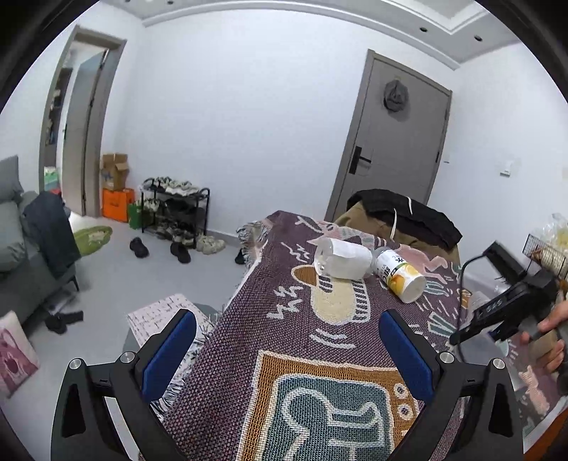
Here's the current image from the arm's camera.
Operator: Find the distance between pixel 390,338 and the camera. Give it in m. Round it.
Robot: 0.1 m
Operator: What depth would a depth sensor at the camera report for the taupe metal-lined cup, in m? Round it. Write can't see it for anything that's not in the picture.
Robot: can't see it
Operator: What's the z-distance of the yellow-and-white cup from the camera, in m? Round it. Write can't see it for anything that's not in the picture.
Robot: 0.4 m
